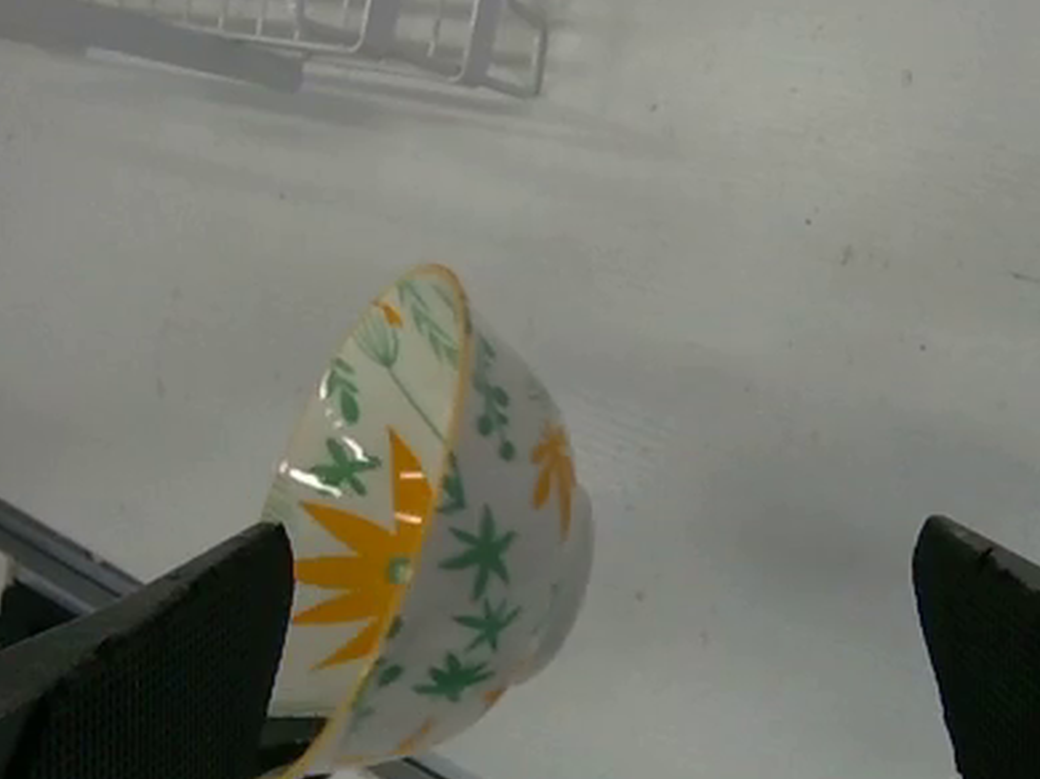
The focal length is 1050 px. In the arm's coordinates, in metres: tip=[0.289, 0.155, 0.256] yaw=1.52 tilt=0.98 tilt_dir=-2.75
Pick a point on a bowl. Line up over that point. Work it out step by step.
Bowl: pixel (438, 534)
Going straight down, the gripper lands at: (991, 423)
Error right in the image ≈ -0.048 m
Error up in the image ≈ -0.010 m
Image right, in the arm's axes = (cos(yaw), sin(yaw)) = (cos(1.52), sin(1.52)) = (0.051, 0.999)
Image up, in the arm's axes = (-sin(yaw), cos(yaw)) = (-0.999, 0.051)
Move = error right × image right + error up × image up = -0.048 × (0.051, 0.999) + (-0.010) × (-0.999, 0.051) = (0.008, -0.048) m
Goal = tip + move = (0.289, 0.155) + (0.008, -0.048) = (0.297, 0.107) m
Distance to move = √(0.008² + (-0.048)²) = 0.049 m
Already lined up (within 0.02 m)? 0.049 ≥ 0.02, so no
